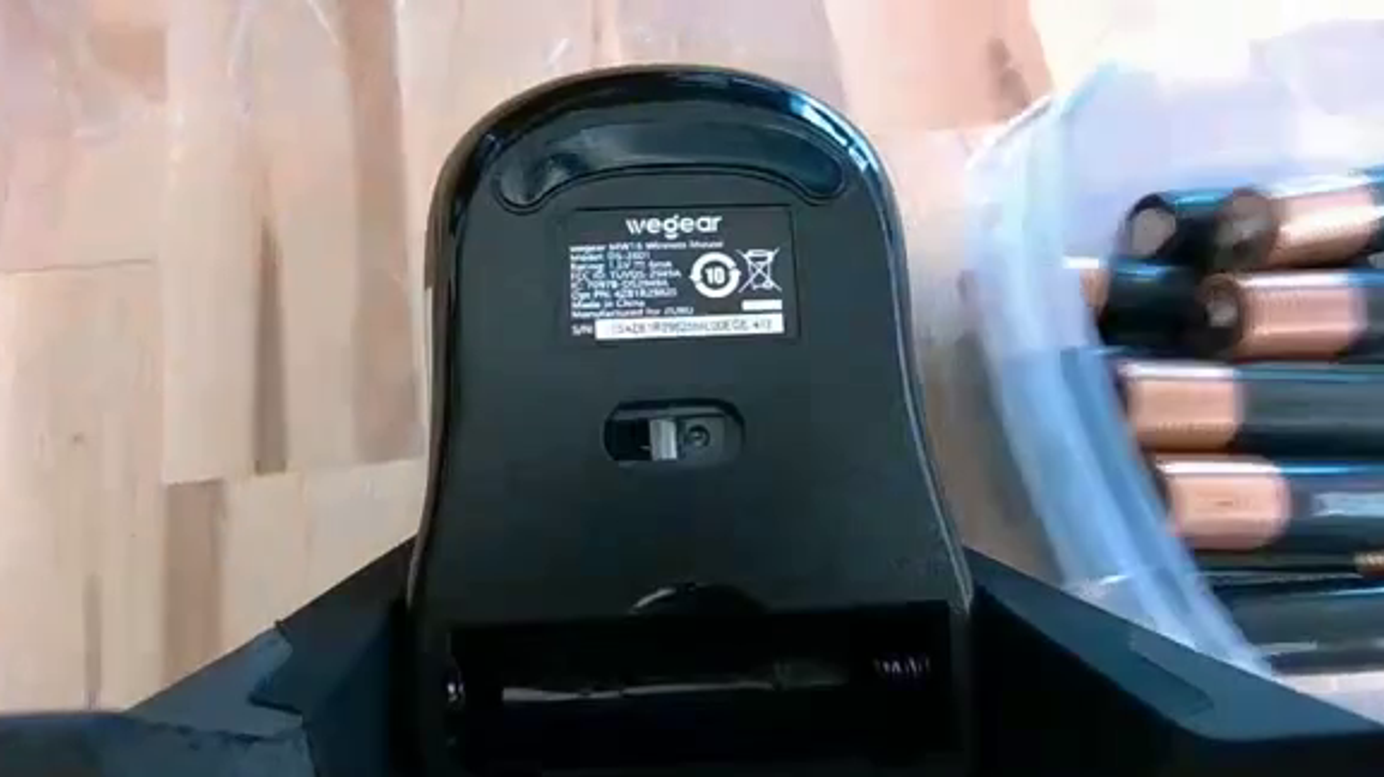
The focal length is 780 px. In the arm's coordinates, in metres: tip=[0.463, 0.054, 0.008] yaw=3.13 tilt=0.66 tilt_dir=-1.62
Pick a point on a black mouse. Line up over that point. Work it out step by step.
Black mouse: at (692, 408)
Going straight down, the gripper lands at: (693, 565)
Gap right in the image ~ -0.004 m
Gap up in the image ~ 0.011 m
Image right, in the arm's axes = (cos(yaw), sin(yaw)) = (cos(3.13), sin(3.13)) = (-1.000, 0.012)
Image up, in the arm's axes = (-sin(yaw), cos(yaw)) = (-0.012, -1.000)
Move = gap right * image right + gap up * image up = -0.004 * (-1.000, 0.012) + 0.011 * (-0.012, -1.000) = (0.004, -0.011) m
Goal = tip + move = (0.463, 0.054) + (0.004, -0.011) = (0.467, 0.043) m
Distance to move = sqrt(0.004**2 + (-0.011)**2) = 0.012 m
Lined up before the move (within 0.02 m)? 0.012 < 0.02, so yes
